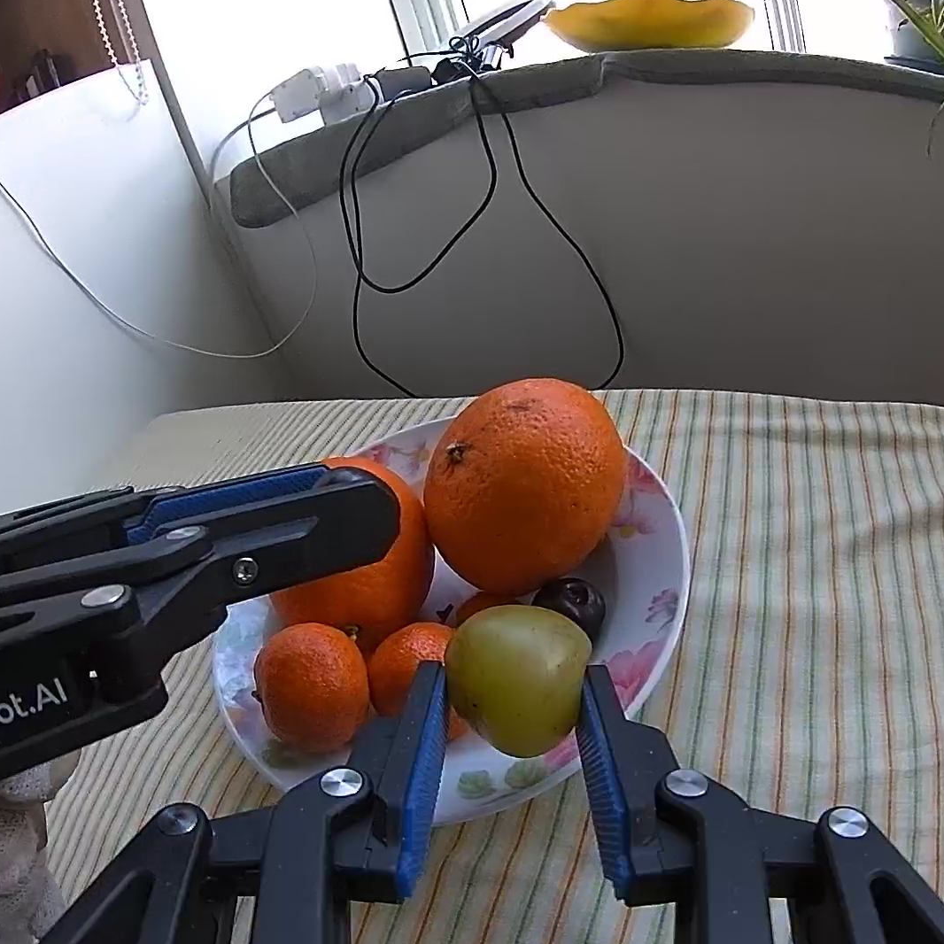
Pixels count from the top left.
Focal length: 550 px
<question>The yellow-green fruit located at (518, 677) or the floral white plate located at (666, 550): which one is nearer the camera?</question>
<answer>the yellow-green fruit</answer>
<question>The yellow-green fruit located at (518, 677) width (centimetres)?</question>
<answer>about 2.9 centimetres</answer>
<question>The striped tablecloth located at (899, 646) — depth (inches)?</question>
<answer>about 6.0 inches</answer>
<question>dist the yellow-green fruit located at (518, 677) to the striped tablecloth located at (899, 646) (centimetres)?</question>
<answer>about 14.4 centimetres</answer>
